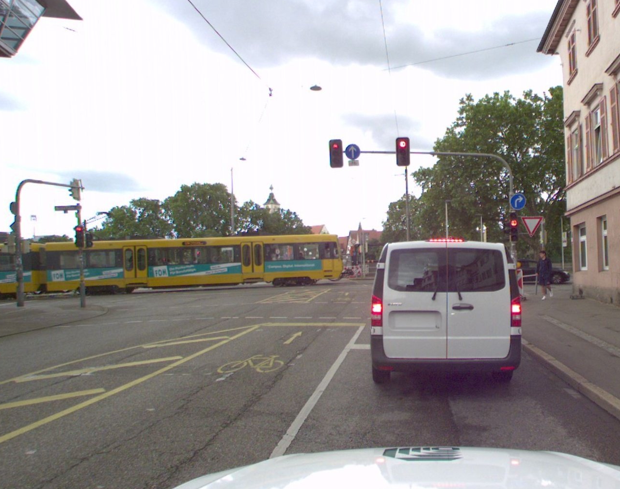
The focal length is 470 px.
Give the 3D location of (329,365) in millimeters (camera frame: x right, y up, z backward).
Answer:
(363, -1849, -7272)

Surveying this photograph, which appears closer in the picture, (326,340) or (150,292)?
(326,340)

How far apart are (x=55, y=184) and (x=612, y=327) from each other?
27.5 m

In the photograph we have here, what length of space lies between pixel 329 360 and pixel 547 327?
540cm

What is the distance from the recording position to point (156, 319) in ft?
49.8

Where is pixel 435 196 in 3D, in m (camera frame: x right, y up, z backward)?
(11.96, 4.49, -43.04)

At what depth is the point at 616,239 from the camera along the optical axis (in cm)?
1262

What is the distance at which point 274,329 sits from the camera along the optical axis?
11525 mm

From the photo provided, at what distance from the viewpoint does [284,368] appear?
7.31 m

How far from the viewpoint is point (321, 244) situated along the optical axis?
32417 millimetres

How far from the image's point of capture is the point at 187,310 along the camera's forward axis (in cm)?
1755

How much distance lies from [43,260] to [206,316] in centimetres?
2292

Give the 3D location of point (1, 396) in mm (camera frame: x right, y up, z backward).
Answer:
(-3581, -1842, -6579)

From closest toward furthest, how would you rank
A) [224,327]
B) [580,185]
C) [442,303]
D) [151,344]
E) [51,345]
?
[442,303]
[151,344]
[51,345]
[224,327]
[580,185]

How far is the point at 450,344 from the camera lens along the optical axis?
17.1 feet

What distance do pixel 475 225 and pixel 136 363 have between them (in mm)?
45340

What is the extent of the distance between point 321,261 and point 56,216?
1579 cm

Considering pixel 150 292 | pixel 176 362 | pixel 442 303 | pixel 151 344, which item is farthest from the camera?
pixel 150 292

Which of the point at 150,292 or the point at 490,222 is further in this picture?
the point at 490,222

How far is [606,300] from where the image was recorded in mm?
13517

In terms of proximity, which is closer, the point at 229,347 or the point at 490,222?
the point at 229,347

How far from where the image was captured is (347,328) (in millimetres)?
11275

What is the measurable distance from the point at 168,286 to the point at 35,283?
852cm
